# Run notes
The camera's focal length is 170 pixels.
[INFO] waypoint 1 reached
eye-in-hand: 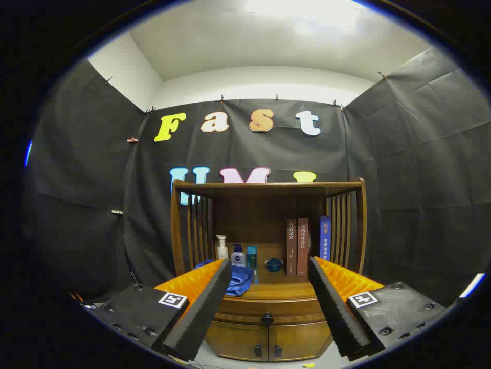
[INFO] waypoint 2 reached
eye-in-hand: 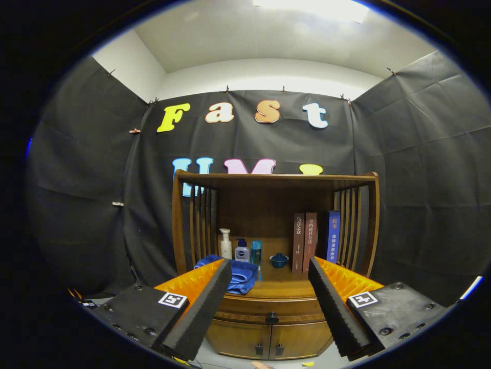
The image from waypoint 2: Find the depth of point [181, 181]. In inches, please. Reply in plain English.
Around 17.6 inches.
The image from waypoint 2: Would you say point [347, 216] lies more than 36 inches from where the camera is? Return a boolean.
False
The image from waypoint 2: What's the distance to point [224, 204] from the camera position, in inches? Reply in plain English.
Roughly 30.2 inches.
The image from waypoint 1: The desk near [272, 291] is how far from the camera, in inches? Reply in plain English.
Close to 16.5 inches.
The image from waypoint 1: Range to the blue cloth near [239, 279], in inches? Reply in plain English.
16.8 inches.
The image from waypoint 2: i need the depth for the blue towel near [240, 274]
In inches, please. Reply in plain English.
The camera is 16.3 inches from the blue towel near [240, 274].
